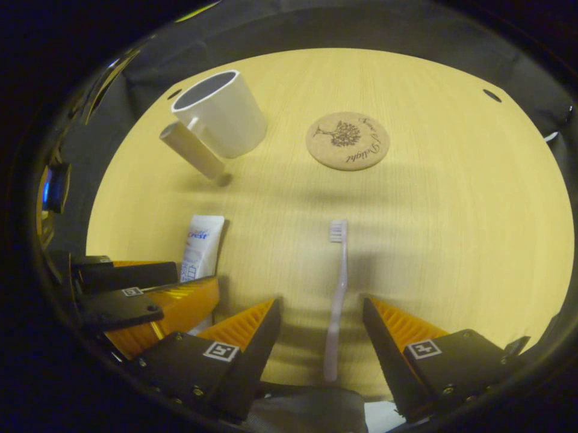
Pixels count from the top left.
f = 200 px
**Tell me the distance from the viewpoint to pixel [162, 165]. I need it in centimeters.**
Roughly 23.0 centimeters from the viewpoint.

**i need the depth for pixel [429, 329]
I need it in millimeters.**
It's roughly 68 millimeters from the lens.

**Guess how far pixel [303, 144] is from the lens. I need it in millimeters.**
About 173 millimeters from the camera.

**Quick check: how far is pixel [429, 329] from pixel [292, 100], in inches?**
About 11.1 inches.

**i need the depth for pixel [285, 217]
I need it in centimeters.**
The depth is 15.5 centimeters.

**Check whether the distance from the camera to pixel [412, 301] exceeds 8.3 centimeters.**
Yes.

